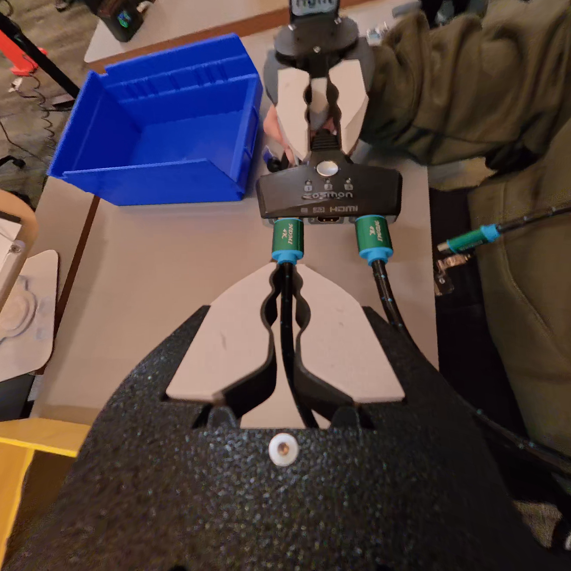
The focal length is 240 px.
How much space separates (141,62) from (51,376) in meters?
0.527

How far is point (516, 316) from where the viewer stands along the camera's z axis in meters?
0.219

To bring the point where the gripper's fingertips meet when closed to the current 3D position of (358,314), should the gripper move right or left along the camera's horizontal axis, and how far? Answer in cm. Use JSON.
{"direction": "right", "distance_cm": 2.8}

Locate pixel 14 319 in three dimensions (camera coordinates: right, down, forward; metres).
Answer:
(-0.486, 0.062, 0.429)

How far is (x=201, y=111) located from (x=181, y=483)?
55.8 centimetres

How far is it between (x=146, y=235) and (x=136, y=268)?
61 millimetres

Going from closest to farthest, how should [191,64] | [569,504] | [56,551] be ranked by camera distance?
[56,551]
[569,504]
[191,64]

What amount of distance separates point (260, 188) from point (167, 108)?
44.5 cm

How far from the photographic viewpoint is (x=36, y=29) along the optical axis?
97.66 inches

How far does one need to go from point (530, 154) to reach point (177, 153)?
532 mm

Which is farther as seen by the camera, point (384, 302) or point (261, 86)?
point (261, 86)

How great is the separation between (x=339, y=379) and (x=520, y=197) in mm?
309

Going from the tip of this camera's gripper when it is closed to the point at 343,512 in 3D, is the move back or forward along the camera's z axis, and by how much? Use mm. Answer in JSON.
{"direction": "back", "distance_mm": 102}

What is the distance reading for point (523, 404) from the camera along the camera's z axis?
0.220 meters

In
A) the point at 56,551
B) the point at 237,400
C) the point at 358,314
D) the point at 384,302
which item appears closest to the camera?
the point at 56,551

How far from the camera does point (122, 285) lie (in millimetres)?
403

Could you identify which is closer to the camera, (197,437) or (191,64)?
(197,437)

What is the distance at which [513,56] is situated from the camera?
0.241 metres

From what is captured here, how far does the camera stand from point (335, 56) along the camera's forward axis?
206mm

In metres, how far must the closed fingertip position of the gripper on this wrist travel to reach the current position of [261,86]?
0.401

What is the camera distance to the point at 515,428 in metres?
0.252

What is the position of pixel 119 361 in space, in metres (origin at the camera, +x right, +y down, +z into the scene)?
(-0.252, 0.115, 0.365)

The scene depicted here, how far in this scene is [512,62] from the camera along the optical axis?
24.1cm

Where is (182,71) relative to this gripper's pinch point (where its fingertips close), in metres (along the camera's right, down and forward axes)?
(-0.165, -0.334, 0.242)

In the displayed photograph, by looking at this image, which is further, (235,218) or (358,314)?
(235,218)

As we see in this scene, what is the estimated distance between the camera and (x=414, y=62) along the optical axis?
9.87 inches

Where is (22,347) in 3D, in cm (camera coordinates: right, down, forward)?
(-45.8, 10.8, 41.6)
